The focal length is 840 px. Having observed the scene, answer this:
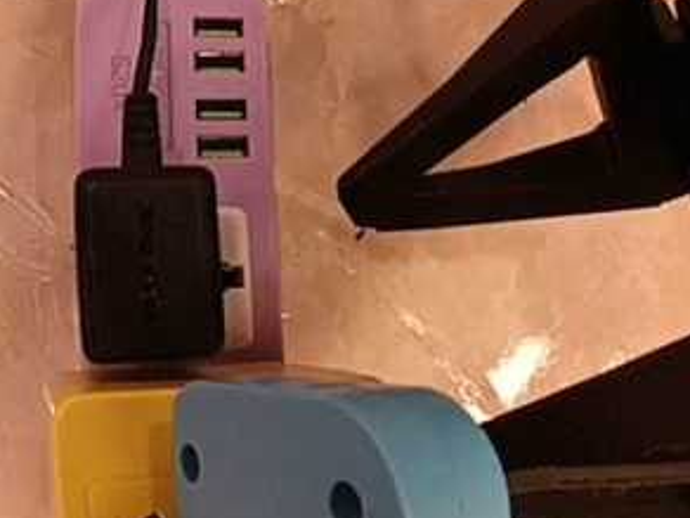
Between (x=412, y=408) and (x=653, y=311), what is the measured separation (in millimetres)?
210

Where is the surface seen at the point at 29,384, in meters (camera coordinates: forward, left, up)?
(0.208, 0.083, -0.033)

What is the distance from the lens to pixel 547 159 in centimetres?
17.8

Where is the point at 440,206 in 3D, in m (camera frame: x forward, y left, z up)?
(0.177, -0.020, 0.011)

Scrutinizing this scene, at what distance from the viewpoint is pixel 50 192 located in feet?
0.707

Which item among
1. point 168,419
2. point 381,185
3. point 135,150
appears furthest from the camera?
point 381,185

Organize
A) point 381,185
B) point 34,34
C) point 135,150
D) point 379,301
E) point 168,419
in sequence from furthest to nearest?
point 379,301 > point 34,34 > point 381,185 > point 135,150 > point 168,419

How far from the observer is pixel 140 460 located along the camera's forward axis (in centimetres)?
12.7

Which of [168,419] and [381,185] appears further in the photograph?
[381,185]

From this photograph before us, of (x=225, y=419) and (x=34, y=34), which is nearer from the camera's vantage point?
(x=225, y=419)

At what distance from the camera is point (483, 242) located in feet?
0.838

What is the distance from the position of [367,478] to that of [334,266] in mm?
156

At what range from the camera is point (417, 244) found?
24.8cm

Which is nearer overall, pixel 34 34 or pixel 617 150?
pixel 617 150

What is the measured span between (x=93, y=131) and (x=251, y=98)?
3.7 cm

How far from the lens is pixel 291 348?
0.761ft

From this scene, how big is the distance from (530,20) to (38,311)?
14.3cm

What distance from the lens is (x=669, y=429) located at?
98 millimetres

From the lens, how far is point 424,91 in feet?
0.837

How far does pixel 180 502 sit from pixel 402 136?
0.279 ft

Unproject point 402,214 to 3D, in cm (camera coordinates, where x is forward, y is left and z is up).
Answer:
(17.9, -1.2, 1.0)

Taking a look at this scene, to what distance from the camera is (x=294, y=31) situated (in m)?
0.243

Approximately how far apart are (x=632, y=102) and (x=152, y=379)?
0.105 metres
